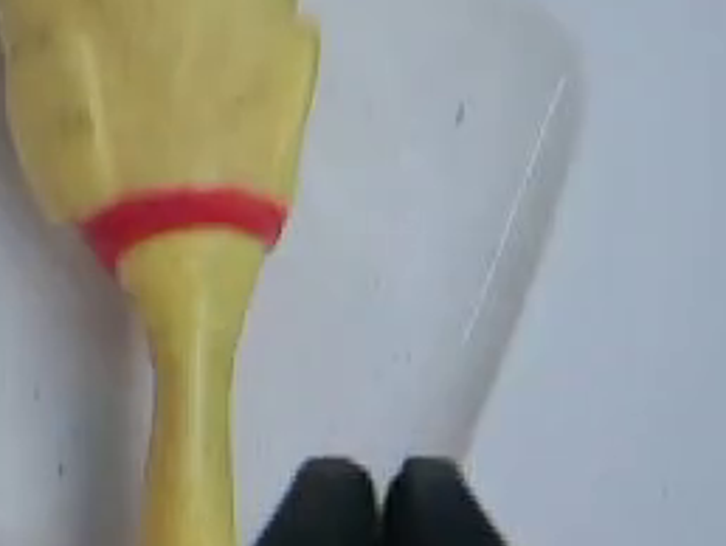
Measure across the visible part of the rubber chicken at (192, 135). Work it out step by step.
True size ≈ 7.4 cm
Opposite edges: (22, 167), (310, 114)
Size in pixels = √((310 − 22)² + (167 − 114)²) = 293 px
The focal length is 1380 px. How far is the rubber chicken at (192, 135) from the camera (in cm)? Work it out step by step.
Depth = focal length × true size ÷ size in pixels = 1380 × 7.4 ÷ 293 = 34.9 cm
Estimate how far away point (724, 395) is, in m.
0.46
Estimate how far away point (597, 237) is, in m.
0.46
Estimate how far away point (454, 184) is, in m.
0.45
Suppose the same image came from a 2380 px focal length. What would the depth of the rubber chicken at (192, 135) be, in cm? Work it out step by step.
Depth = focal length × true size ÷ size in pixels = 2380 × 7.4 ÷ 293 = 60.1 cm
